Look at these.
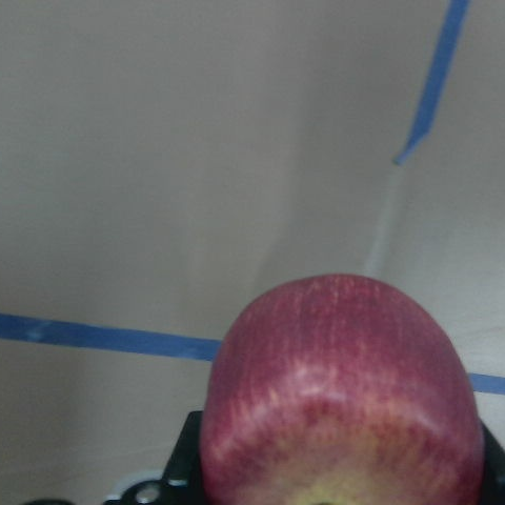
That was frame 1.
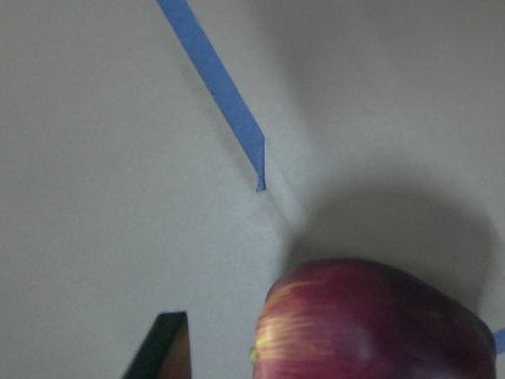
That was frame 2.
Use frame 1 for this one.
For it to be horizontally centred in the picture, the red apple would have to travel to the left.
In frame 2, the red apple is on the right.
